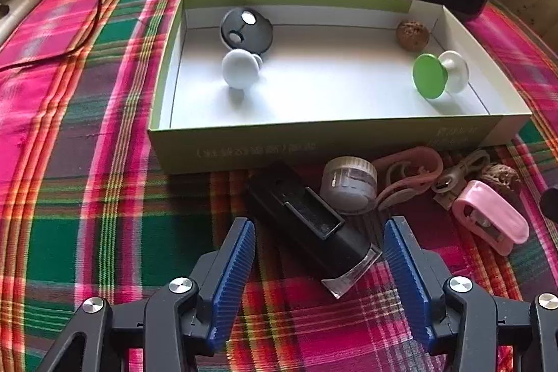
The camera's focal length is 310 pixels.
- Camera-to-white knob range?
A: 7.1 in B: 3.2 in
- A: 7.1 in
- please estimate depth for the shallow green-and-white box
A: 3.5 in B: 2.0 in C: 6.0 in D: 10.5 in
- C: 6.0 in
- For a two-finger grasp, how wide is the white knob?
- 0.9 in.
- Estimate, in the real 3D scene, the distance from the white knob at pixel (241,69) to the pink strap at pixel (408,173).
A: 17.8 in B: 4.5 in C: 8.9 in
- B: 4.5 in
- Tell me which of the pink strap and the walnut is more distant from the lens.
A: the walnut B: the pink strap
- A: the walnut
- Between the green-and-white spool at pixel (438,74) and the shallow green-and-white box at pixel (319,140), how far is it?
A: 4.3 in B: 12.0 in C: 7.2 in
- A: 4.3 in
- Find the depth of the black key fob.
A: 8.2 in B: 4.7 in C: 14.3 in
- A: 8.2 in
